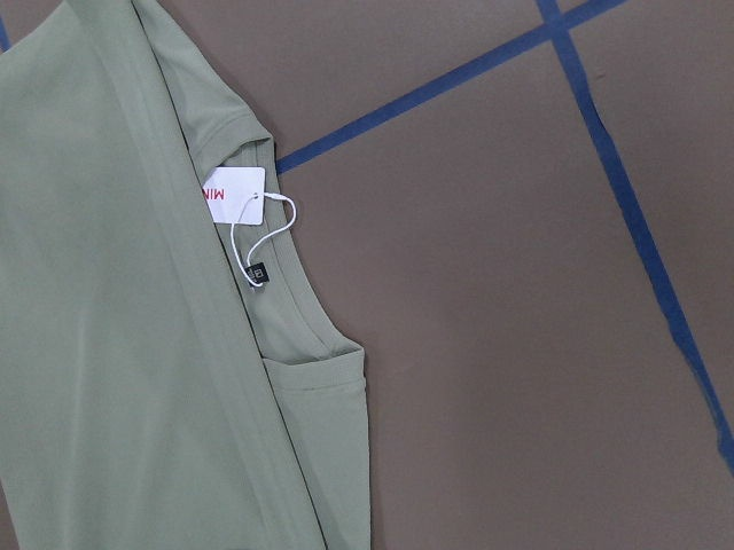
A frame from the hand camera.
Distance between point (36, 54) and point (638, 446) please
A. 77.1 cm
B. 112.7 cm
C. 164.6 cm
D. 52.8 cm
D
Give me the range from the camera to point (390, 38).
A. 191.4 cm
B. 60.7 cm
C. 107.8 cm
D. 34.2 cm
D
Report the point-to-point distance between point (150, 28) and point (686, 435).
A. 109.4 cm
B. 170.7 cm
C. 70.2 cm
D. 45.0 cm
D
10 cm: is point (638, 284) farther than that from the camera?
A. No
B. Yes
B
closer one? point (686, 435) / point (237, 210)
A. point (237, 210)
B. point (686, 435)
B
